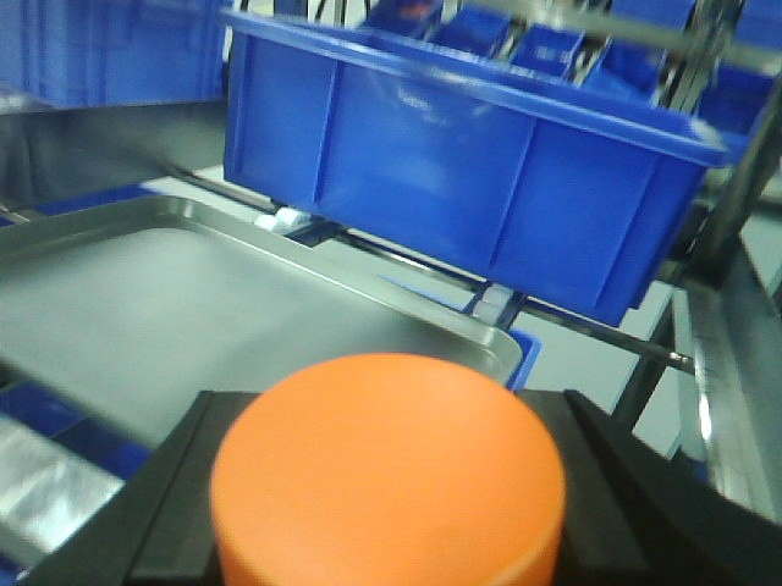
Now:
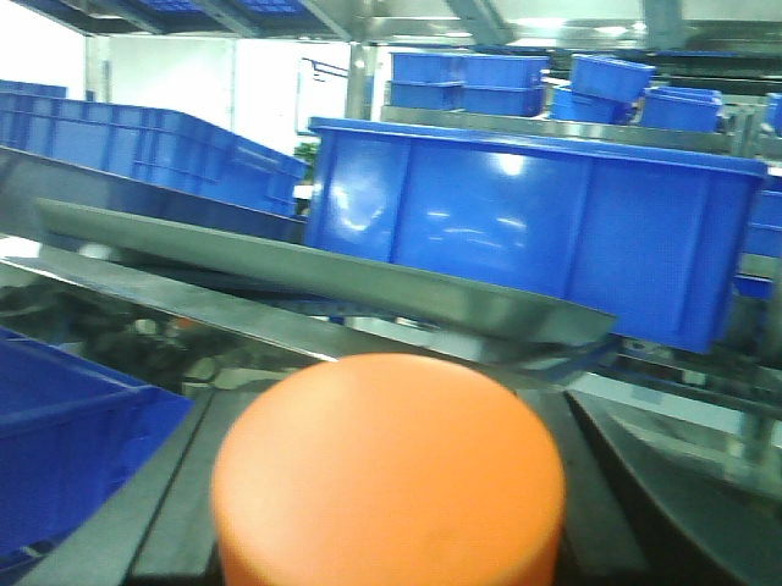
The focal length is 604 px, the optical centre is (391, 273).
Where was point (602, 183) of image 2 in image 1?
[545, 145]
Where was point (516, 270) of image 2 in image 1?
[447, 224]
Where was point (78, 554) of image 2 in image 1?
on the gripper
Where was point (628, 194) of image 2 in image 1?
[570, 162]
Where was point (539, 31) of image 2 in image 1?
out of view
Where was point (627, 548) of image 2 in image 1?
on the gripper
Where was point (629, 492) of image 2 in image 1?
on the gripper
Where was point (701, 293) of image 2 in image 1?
[627, 272]
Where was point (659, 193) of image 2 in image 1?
[602, 165]
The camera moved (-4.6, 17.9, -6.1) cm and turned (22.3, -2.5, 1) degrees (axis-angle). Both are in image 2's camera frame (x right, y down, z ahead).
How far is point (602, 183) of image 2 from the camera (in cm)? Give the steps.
Match in image 1: (545, 145)
Lens distortion: small
Without the rotation = (545, 145) rotated by (-22.3, 2.5, -1) degrees = (572, 380)
Disparity in y = 380 - 183 = 197 px
Pixels from centre = 380 - 273 = 107 px
Depth = (focal length * move down - pixels from centre * move ahead) / disparity = (604 * 17.9 - 107 * (-6.1)) / 197 = (10811.6 - (-652.7)) / 197 = 11464.3 / 197 = 58.2 cm
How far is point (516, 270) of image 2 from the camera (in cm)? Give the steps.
Match in image 1: (447, 224)
Lens distortion: small
Without the rotation = (447, 224) rotated by (-22.3, 2.5, -1) degrees = (478, 464)
Disparity in y = 464 - 270 = 194 px
Pixels from centre = 464 - 273 = 191 px
Depth = (focal length * move down - pixels from centre * move ahead) / disparity = (604 * 17.9 - 191 * (-6.1)) / 194 = (10811.6 - (-1165.1)) / 194 = 11976.7 / 194 = 61.7 cm
